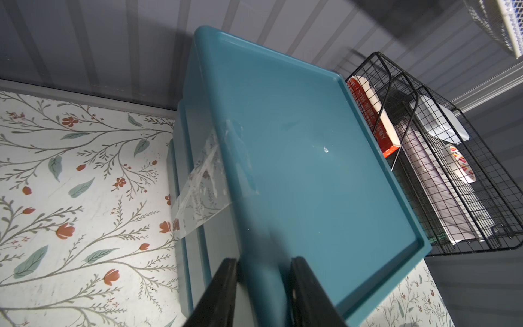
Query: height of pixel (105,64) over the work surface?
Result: ~4.2 cm
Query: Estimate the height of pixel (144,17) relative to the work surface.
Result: ~12.5 cm
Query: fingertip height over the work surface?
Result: ~20.5 cm
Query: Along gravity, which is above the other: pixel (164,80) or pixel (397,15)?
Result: pixel (397,15)
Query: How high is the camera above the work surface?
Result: ~29.9 cm
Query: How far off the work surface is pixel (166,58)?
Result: ~8.0 cm
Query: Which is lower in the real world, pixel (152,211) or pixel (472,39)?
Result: pixel (152,211)
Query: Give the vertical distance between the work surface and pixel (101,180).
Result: ~0.0 cm
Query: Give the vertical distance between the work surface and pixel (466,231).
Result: ~17.3 cm
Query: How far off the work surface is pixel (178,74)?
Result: ~6.0 cm
